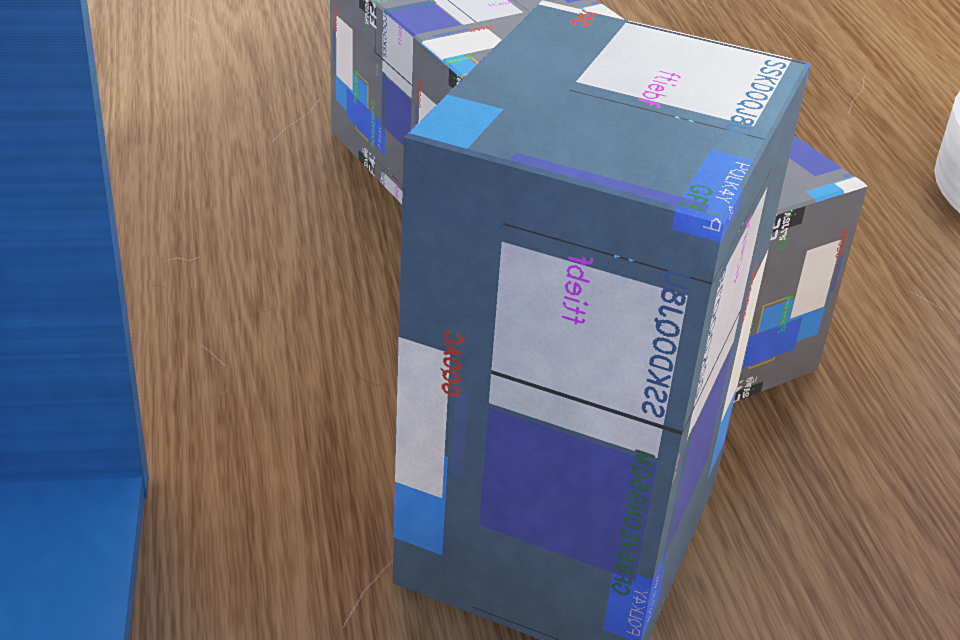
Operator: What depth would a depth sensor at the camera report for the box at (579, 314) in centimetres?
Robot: I'd say 26.8 centimeters.
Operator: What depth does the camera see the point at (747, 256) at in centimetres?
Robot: Maybe 29.1 centimeters.
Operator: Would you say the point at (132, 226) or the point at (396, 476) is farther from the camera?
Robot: The point at (132, 226), it's more distant.
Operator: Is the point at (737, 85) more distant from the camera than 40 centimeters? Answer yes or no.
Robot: No.
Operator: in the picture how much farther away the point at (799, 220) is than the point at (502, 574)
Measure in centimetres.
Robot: My estimate is 4.9 centimeters.
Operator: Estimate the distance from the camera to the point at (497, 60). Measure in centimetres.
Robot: Somewhere near 28.8 centimeters.
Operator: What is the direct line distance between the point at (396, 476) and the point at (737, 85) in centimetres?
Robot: Looks like 11.9 centimeters.
